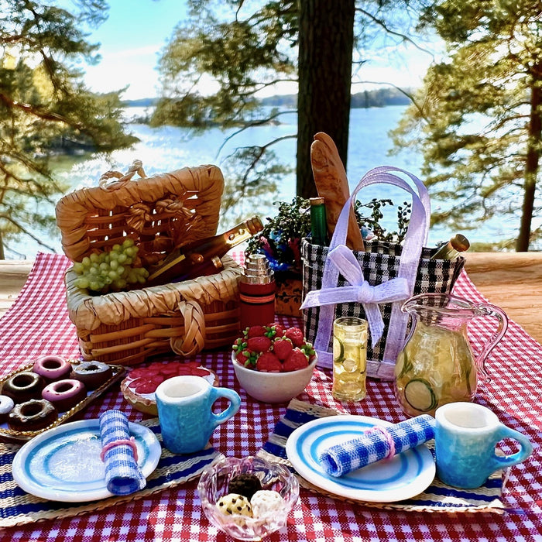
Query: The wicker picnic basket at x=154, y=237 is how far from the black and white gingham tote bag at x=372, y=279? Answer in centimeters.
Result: 5.8 centimeters
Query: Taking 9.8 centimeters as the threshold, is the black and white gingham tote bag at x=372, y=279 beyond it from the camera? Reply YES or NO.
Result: YES
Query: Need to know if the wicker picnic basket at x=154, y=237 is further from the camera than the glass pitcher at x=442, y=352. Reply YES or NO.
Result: YES
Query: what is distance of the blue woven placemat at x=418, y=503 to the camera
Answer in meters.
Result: 0.145 meters
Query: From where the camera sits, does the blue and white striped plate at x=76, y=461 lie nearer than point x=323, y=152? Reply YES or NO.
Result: YES
